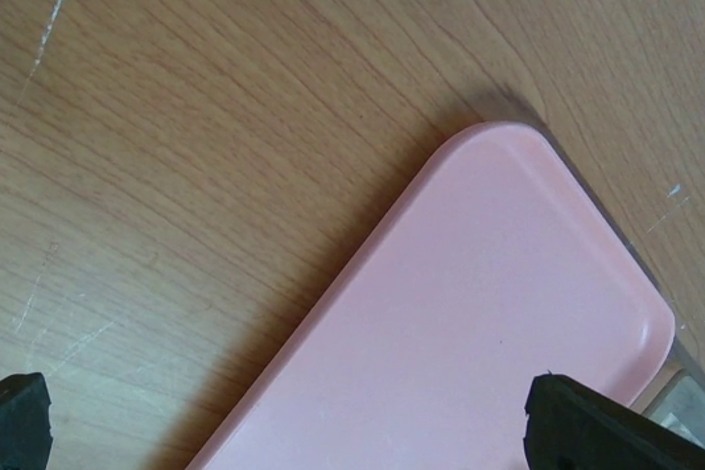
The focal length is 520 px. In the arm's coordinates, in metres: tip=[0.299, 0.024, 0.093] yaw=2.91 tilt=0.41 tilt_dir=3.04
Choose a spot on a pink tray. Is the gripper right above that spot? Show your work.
Pink tray: pixel (493, 280)
Going straight down, the gripper lands at: (186, 242)
Offset right in the image ≈ 0.130 m
Offset up in the image ≈ -0.039 m
Image right, in the arm's axes = (cos(yaw), sin(yaw)) = (cos(2.91), sin(2.91)) = (-0.973, 0.230)
Image up, in the arm's axes = (-sin(yaw), cos(yaw)) = (-0.230, -0.973)
Move = offset right × image right + offset up × image up = 0.130 × (-0.973, 0.230) + (-0.039) × (-0.230, -0.973) = (-0.118, 0.068) m
Goal = tip + move = (0.299, 0.024) + (-0.118, 0.068) = (0.181, 0.092) m
Length of the move = √((-0.118)² + 0.068²) = 0.136 m
Lined up (within 0.02 m)? 0.136 ≥ 0.02, so no
